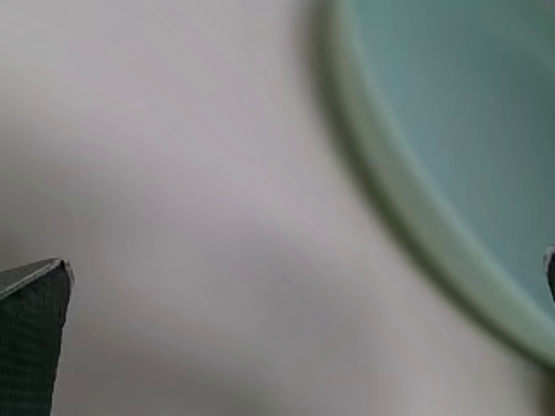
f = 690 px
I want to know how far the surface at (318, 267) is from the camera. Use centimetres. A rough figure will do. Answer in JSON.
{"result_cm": 17}

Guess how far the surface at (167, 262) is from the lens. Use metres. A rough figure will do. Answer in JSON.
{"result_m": 0.14}

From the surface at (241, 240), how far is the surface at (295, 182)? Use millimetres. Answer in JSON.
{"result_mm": 31}

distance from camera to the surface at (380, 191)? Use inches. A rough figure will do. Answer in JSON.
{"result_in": 8}

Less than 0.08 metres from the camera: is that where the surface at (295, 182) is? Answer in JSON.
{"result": false}

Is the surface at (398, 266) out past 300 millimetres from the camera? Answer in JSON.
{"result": false}

